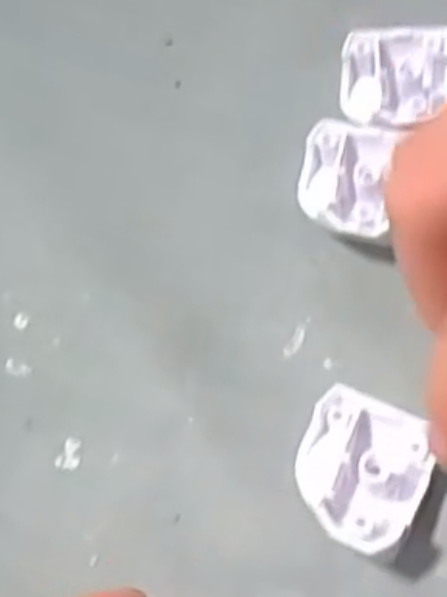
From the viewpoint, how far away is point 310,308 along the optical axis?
25.1 centimetres

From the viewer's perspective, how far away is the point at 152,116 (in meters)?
0.28

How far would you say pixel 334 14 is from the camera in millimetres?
285

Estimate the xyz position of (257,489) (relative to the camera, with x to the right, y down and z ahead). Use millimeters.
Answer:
(8, 45, 235)

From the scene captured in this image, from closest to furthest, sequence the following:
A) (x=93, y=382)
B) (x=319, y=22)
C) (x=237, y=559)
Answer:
(x=237, y=559) → (x=93, y=382) → (x=319, y=22)

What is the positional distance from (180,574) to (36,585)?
0.03m

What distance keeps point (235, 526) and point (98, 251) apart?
8.3 centimetres

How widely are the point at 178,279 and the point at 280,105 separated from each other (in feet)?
0.20

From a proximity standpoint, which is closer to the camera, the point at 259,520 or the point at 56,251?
the point at 259,520

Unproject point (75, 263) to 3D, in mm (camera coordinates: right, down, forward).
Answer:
(-40, -10, 266)

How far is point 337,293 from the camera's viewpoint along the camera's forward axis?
25.0 cm

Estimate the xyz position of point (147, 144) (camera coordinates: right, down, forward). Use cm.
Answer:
(-2.2, -4.4, 27.7)

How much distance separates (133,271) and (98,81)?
63 mm

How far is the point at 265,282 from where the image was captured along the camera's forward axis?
25.5 cm

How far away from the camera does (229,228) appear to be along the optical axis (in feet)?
0.86

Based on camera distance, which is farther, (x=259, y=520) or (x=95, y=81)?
(x=95, y=81)

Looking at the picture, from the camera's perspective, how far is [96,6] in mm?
299

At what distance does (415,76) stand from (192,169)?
0.07 meters

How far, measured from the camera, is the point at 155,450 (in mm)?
244

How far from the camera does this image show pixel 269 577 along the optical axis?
0.23 meters

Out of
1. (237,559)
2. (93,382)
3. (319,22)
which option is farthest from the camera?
(319,22)

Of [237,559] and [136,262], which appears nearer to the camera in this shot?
[237,559]

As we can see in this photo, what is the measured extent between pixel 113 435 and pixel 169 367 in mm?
21
